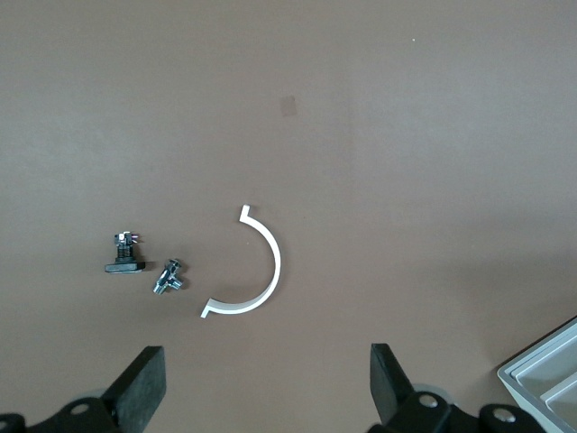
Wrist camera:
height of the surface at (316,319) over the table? It's 0.000 m up.
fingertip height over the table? The drop is 0.399 m.
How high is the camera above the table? The camera is at 0.554 m.
